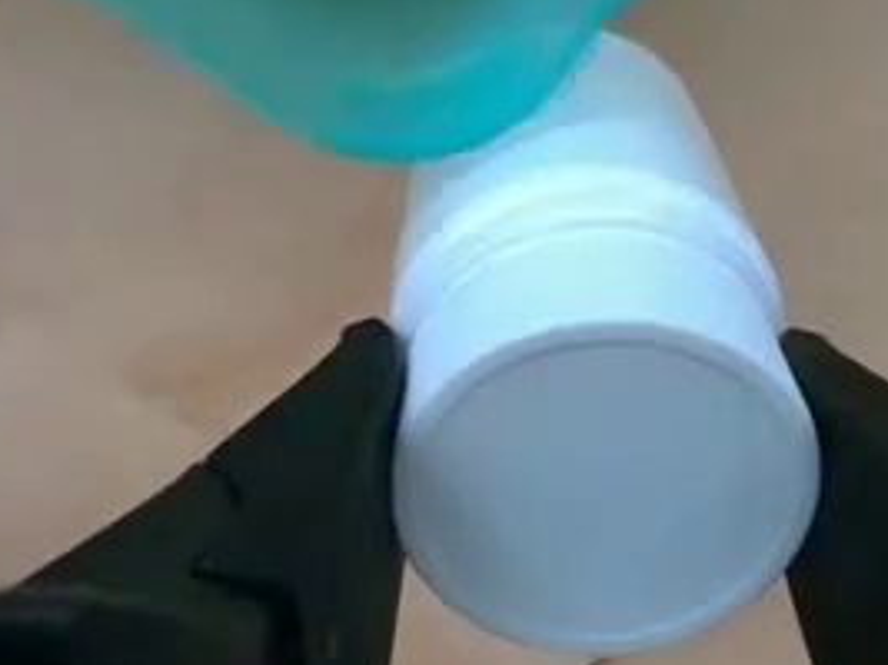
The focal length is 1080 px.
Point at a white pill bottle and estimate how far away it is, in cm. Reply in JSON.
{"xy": [610, 457], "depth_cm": 8.8}
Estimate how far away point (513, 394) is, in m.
0.085
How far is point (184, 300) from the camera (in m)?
0.183
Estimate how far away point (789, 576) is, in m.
0.096
